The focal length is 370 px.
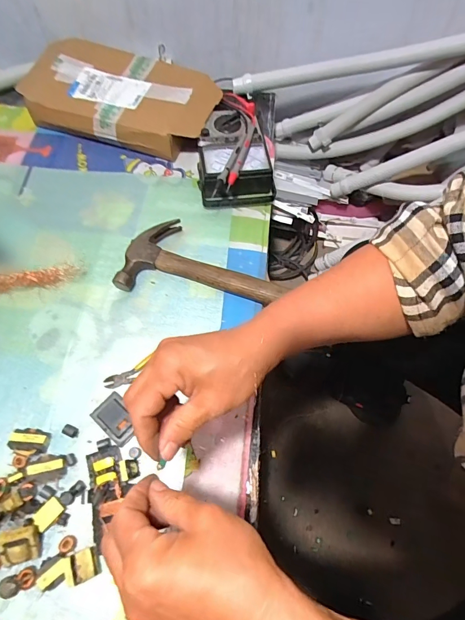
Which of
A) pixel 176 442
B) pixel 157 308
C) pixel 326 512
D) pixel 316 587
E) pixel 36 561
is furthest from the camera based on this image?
pixel 326 512

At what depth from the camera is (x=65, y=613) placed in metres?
0.388

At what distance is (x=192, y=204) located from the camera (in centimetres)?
61.1

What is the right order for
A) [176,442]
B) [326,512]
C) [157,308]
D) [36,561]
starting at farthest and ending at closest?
[326,512]
[157,308]
[36,561]
[176,442]

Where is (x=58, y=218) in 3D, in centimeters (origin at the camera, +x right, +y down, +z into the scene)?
(-27.6, -14.5, 59.2)

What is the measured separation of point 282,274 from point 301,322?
1.959 feet

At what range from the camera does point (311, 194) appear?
845mm

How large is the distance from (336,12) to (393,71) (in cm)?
18.4

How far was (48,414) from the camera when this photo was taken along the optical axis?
467mm

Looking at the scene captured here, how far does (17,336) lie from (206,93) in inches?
19.71

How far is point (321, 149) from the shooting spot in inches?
32.36

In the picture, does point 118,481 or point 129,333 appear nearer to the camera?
point 118,481

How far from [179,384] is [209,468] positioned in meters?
0.222

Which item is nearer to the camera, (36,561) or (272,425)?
(36,561)

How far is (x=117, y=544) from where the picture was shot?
9.16 inches

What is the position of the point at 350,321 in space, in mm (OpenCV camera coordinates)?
(96, 9, 304)

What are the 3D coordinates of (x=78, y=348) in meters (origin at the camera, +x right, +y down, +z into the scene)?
(-0.207, 0.051, 0.502)

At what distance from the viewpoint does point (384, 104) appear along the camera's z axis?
76.2 centimetres

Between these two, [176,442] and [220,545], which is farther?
[176,442]

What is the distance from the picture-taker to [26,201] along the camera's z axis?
0.601m

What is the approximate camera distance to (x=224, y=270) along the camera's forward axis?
21.04 inches

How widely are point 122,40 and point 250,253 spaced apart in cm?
53.3

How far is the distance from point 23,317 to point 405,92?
0.796 m
